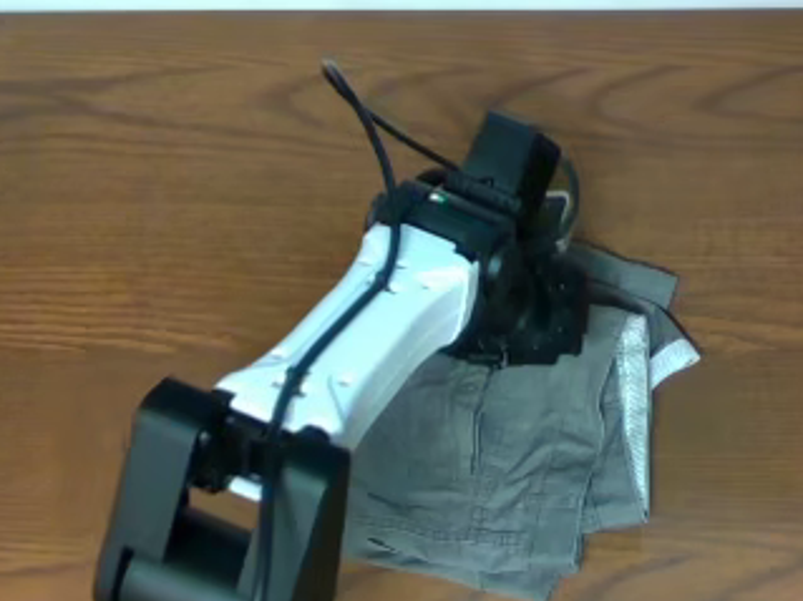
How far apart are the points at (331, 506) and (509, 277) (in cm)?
24.1
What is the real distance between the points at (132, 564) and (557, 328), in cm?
37.9
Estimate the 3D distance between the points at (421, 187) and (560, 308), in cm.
17.6
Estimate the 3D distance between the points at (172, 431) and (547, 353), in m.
0.362
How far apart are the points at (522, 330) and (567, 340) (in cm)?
3.4
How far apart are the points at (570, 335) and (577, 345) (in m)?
0.010
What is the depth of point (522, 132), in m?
0.710
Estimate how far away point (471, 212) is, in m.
0.655
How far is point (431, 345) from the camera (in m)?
0.628
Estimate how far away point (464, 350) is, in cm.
83.1
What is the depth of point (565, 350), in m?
0.801
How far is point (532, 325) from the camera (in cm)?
79.4
